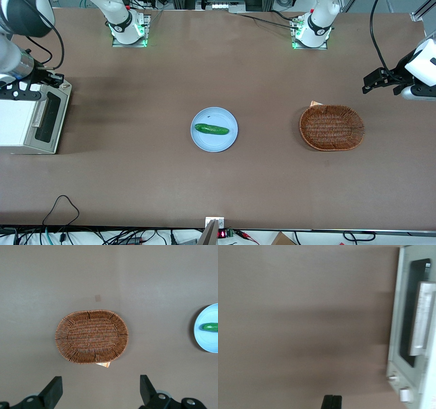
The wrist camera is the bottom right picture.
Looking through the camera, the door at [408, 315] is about 15.7 inches away.
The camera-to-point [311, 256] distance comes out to 17.9 inches.
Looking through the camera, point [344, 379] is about 21.4 inches away.
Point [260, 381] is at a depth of 20.6 inches.
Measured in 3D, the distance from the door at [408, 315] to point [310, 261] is 10.3 inches.
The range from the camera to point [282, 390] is 21.1 inches.
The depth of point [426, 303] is 12.0 inches.
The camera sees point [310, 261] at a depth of 18.0 inches.
